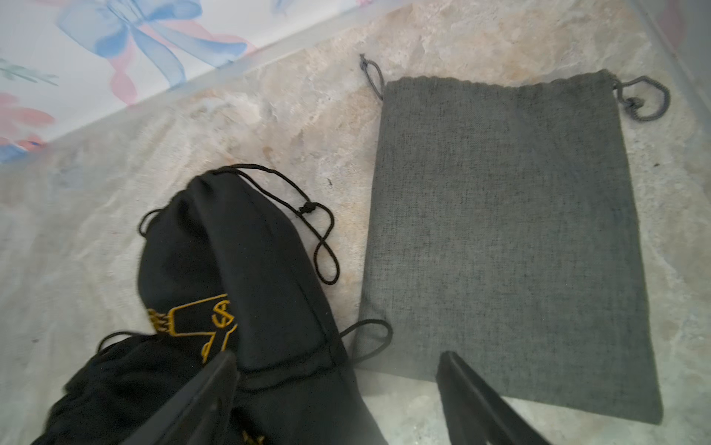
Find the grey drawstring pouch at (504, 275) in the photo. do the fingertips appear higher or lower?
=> Lower
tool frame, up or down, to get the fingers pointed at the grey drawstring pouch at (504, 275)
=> Down
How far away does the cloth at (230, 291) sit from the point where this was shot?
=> ~16 cm
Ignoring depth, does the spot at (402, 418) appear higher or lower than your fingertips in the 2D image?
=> Lower
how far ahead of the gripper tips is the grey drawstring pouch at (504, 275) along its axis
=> ~9 cm
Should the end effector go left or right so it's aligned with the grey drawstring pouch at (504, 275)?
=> Right
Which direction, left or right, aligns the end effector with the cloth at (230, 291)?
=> Left
